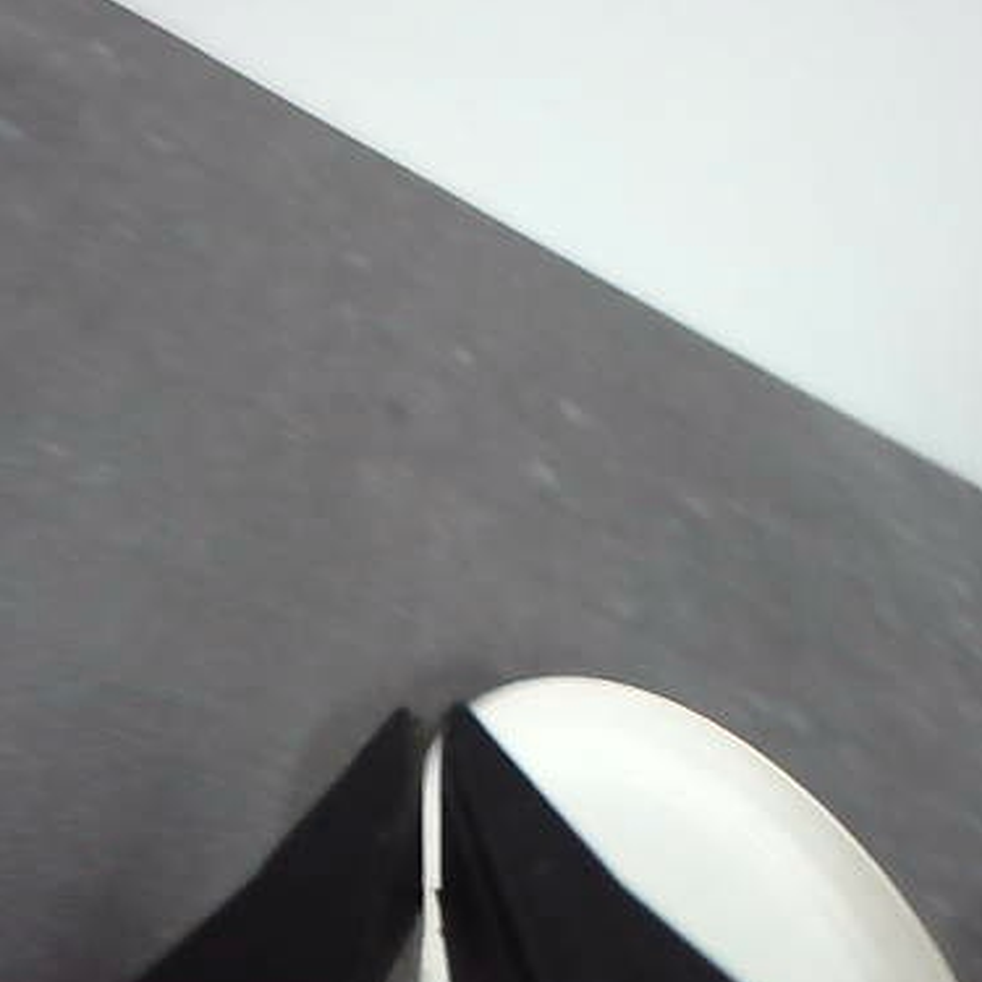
[request] Are my finger tips less than 10 cm off from the white plate at x=695, y=820?
[reply] no
